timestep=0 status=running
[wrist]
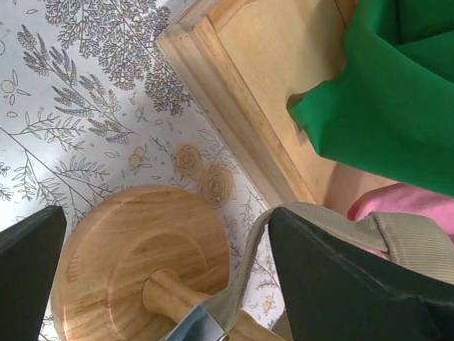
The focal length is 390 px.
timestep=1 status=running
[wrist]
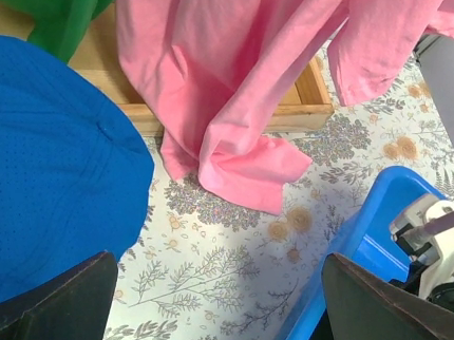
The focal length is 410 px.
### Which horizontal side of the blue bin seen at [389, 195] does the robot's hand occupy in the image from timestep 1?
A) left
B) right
A

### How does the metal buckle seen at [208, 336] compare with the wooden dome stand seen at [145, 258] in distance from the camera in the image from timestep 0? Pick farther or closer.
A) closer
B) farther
A

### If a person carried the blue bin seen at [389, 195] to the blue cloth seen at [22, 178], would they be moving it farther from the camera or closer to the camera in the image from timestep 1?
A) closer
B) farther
A

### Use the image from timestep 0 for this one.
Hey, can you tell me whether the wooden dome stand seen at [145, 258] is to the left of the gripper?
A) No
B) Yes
B

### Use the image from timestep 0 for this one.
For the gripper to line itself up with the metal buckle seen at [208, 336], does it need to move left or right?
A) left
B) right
B

